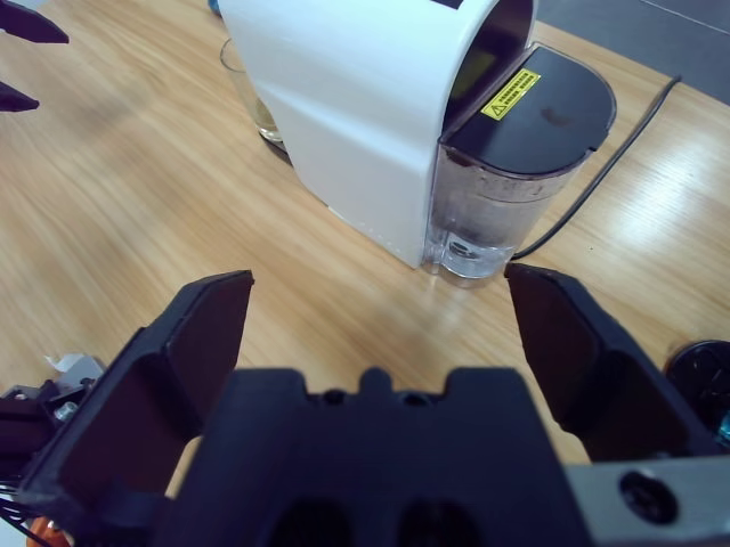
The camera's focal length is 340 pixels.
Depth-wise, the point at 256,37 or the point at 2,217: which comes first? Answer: point at 256,37
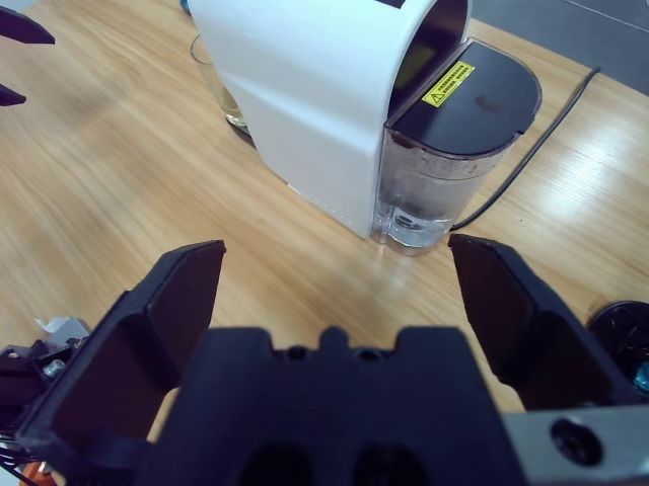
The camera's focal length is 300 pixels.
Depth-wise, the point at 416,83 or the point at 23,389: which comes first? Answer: point at 416,83
